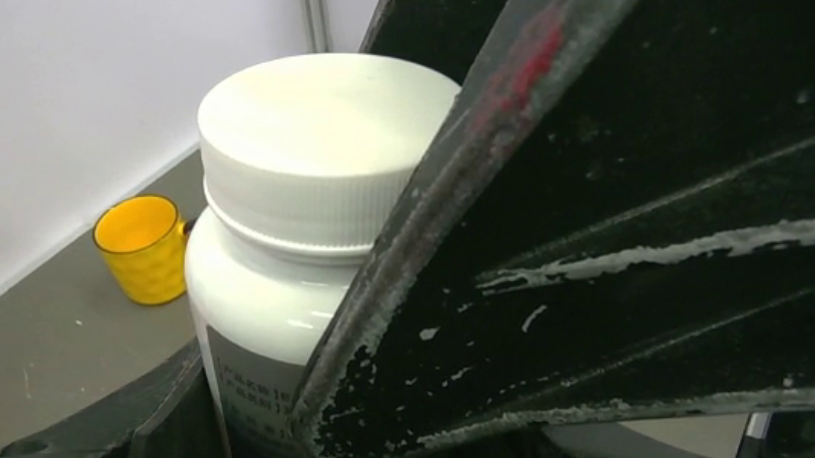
Looking through the camera, the white bottle is about 7.6 centimeters away.
The lateral shift required before the jaws line up with the white bottle is 0.4 centimeters left.
